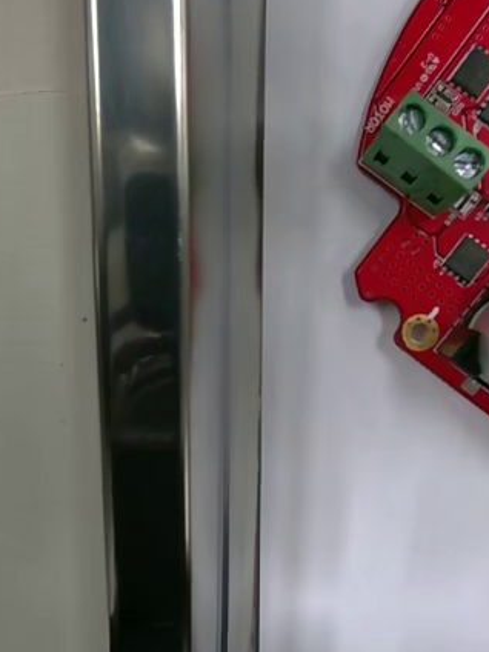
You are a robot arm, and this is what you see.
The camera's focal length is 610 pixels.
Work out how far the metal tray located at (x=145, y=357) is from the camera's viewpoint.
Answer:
0.072 meters
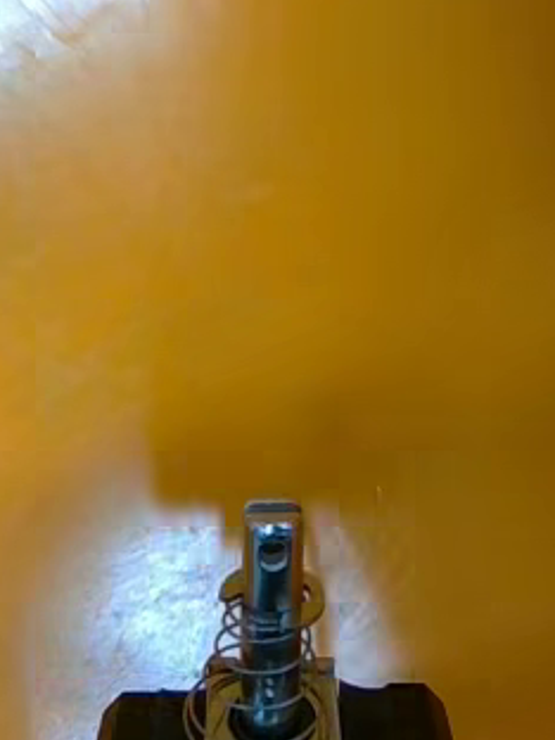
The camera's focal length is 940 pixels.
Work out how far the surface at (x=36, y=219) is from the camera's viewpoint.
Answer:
0.104 meters
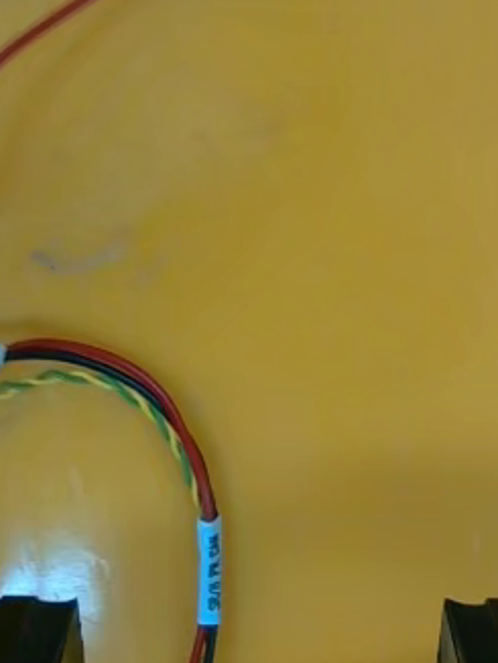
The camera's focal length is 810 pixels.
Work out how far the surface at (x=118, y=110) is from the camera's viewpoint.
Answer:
0.137 meters
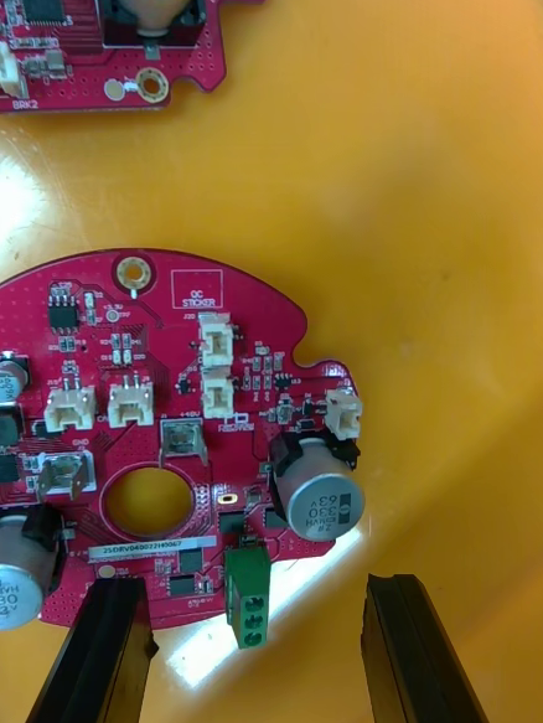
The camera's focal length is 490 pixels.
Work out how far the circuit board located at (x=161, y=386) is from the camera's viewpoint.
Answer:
0.096 meters
